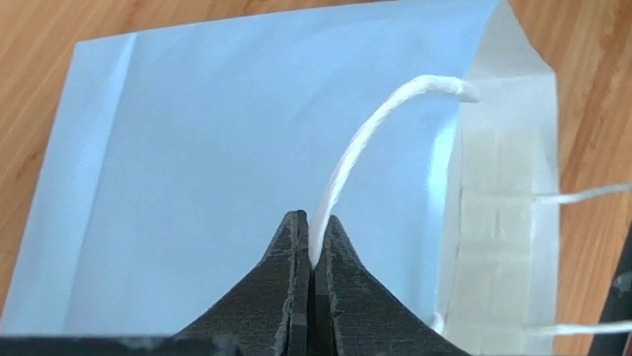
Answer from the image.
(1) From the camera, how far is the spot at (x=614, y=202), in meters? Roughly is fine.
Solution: Looks like 0.50 m.
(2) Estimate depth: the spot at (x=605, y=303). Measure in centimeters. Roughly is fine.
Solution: 49 cm, roughly.
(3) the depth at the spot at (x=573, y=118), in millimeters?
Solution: Close to 513 mm.
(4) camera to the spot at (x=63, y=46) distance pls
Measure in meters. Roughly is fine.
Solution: 0.46 m.
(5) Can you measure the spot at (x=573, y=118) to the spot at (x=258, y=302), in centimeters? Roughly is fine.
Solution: That's roughly 49 cm.
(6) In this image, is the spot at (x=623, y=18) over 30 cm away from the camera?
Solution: yes
